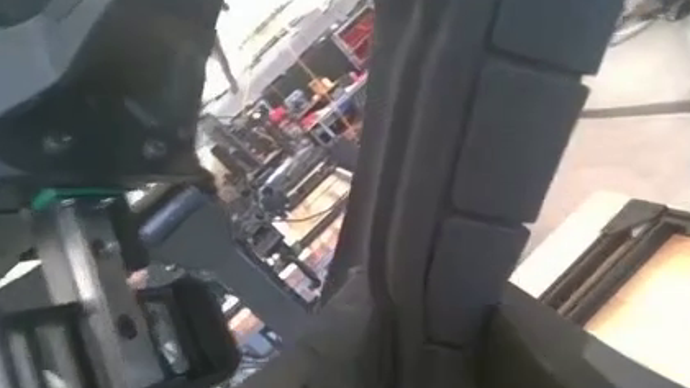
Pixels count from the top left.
If I drew a straight line from the spot at pixel (127, 194) to the spot at pixel (526, 79), how long would it be? [centimetres] Tell me briefly.
Answer: The spot at pixel (127, 194) and the spot at pixel (526, 79) are 9.9 centimeters apart.
If I drew a straight line from the spot at pixel (633, 200) to the spot at pixel (510, 367), how long would it be? [centimetres] Tell me briefly.
Answer: The spot at pixel (633, 200) and the spot at pixel (510, 367) are 64.6 centimeters apart.
If I drew a straight line from the spot at pixel (345, 367) to the spot at pixel (554, 13), how long would it be? [centimetres] Tell me briefly.
Answer: The spot at pixel (345, 367) and the spot at pixel (554, 13) are 5.1 centimeters apart.
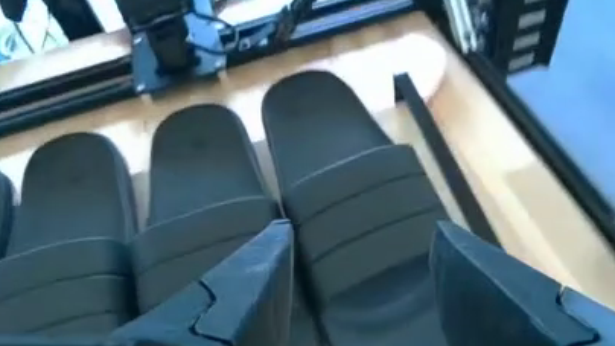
If I drew a straight line from the spot at pixel (533, 174) to the spot at pixel (55, 262), how long would it be? [centimetres] Tell me briefly.
Answer: The spot at pixel (533, 174) and the spot at pixel (55, 262) are 43.4 centimeters apart.
If I drew a straight line from the spot at pixel (277, 19) to the spot at pixel (579, 258), how long would it be? [centimetres] Tell me briefly.
Answer: The spot at pixel (277, 19) and the spot at pixel (579, 258) are 44.9 centimeters apart.
If I drew a straight line from the spot at pixel (188, 325) to the spot at pixel (363, 299), how long would it be? [centimetres] Tell me briefly.
Answer: The spot at pixel (188, 325) and the spot at pixel (363, 299) are 22.5 centimeters apart.
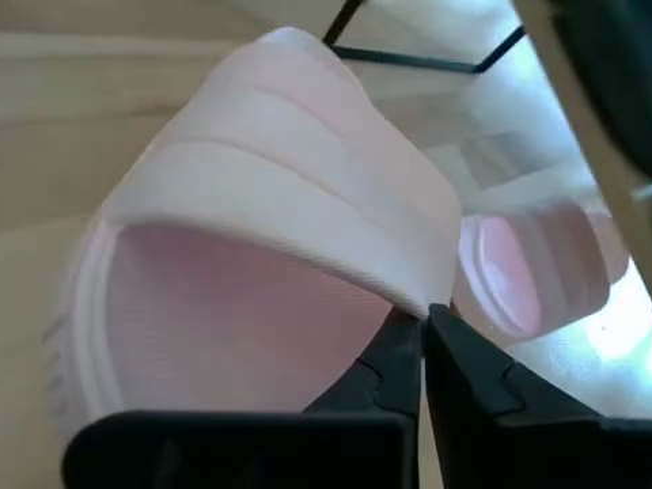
If I drew a straight line from the spot at pixel (455, 378) to the spot at pixel (356, 213), how long would it be? [centimetres] Tell me briefly.
Answer: The spot at pixel (455, 378) and the spot at pixel (356, 213) are 5.8 centimeters apart.
If I drew a straight line from the spot at pixel (453, 427) to the spot at pixel (59, 52), how long would it be? [centimetres] Tell me briefly.
Answer: The spot at pixel (453, 427) and the spot at pixel (59, 52) are 23.5 centimeters apart.
If I drew a straight line from the spot at pixel (587, 154) to the spot at pixel (368, 148), how long would it be? [centimetres] Tell me briefly.
Answer: The spot at pixel (587, 154) and the spot at pixel (368, 148) are 11.7 centimeters apart.
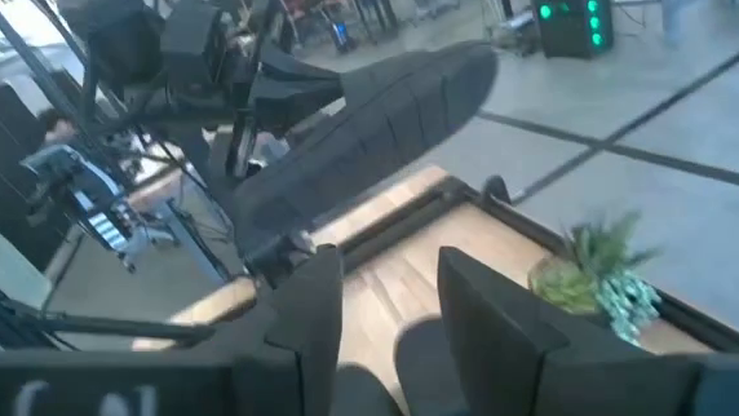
If I drew a straight line from the spot at pixel (622, 35) to the spot at pixel (560, 29), how long would it be? [centimetres] Tell me briefly.
Answer: The spot at pixel (622, 35) and the spot at pixel (560, 29) are 45.7 centimeters apart.
If I drew a straight line from the spot at pixel (425, 231) to the spot at pixel (702, 177), how long would it be? [centimetres] Tell me briefly.
Answer: The spot at pixel (425, 231) and the spot at pixel (702, 177) are 154.2 centimeters apart.
If I drew a straight line from the spot at pixel (56, 181) to the spot at pixel (487, 160), how long would it be? [centimetres] Tell me briefly.
Answer: The spot at pixel (56, 181) and the spot at pixel (487, 160) are 221.1 centimeters apart.
